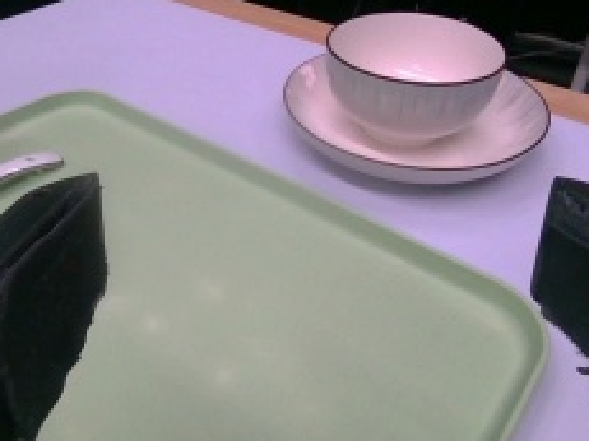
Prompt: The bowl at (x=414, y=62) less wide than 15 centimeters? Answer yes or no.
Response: Yes

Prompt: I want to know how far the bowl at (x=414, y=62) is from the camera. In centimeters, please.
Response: 39.8 centimeters

